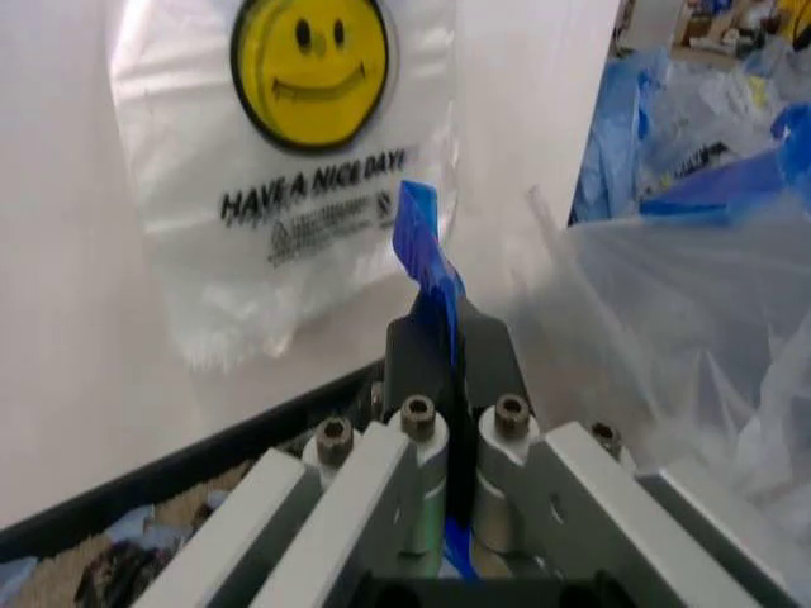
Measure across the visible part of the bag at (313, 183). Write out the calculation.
Physical size ≈ 33.9 cm
Edges: (131, 183), (454, 183)
Size in pixels = 454 − 131 = 323 px
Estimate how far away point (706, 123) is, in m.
0.81
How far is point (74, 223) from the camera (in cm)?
35.1
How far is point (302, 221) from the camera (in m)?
0.40
